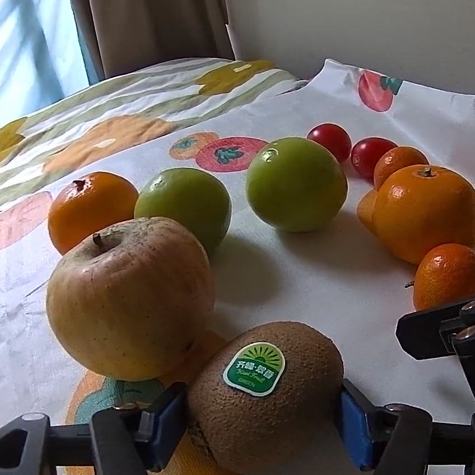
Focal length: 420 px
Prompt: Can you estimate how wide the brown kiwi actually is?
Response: 0.055 metres

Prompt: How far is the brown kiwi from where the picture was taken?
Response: 0.120 metres

